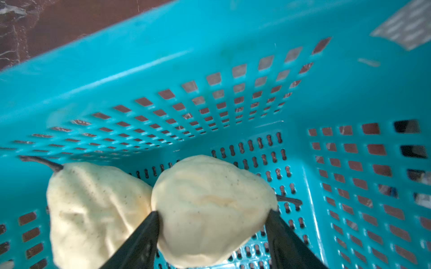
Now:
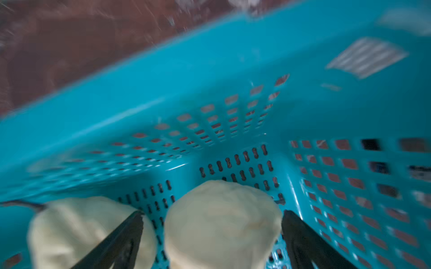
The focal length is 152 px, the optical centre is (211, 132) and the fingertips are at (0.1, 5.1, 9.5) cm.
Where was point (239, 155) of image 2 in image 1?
[253, 141]
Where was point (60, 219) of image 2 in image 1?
[77, 180]
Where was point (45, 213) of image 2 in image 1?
[62, 173]
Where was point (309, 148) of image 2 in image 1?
[330, 135]
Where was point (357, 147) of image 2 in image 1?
[387, 131]
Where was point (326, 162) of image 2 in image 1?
[348, 149]
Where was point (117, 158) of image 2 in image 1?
[138, 123]
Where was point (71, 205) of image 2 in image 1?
[88, 169]
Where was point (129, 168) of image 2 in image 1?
[145, 140]
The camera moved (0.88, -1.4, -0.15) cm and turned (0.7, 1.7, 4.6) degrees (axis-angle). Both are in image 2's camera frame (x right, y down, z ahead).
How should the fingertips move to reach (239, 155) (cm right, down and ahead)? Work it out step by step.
Match in image 1: (253, 141)
Lens distortion: small
With the camera's turn undone = (253, 141) rotated by (-0.7, -1.7, -4.6) degrees = (249, 140)
Shift in y = 140 - 155 = -15 px
Pixels from centre = 140 - 132 = 8 px
Depth = (focal length * move down - pixels from centre * move ahead) / shift = (152 * (-1.4) - 8 * (-0.15)) / (-15) = (-212.8 - (-1.2)) / (-15) = -211.6 / (-15) = 14.1 cm
Right of the camera = (x - centre x) * depth / focal length = (239 - 211) * 14.1 / 152 = 2.6 cm
Down from the camera = (y - centre y) * depth / focal length = (155 - 132) * 14.1 / 152 = 2.1 cm
Offset = (right, down, depth) - fingertips = (2.6, 2.1, 14.1) - (0.1, 5.1, 9.5) = (2.5, -3.0, 4.6) cm
Is that point where the fingertips would close? no
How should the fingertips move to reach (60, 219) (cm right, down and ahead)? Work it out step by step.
Match in image 1: (77, 180)
Lens distortion: small
With the camera's turn undone = (77, 180) rotated by (-0.7, -1.7, -4.6) degrees = (73, 195)
Shift in y = 195 - 219 = -24 px
Pixels from centre = 195 - 132 = 63 px
Depth = (focal length * move down - pixels from centre * move ahead) / shift = (152 * (-1.4) - 63 * (-0.15)) / (-24) = (-212.8 - (-9.45)) / (-24) = -203.35 / (-24) = 8.5 cm
Right of the camera ≈ -8.5 cm
Down from the camera ≈ 4.6 cm
Offset = (right, down, depth) - fingertips = (-8.5, 4.6, 8.5) - (0.1, 5.1, 9.5) = (-8.6, -0.5, -1.0) cm
Is that point where the fingertips would close? no
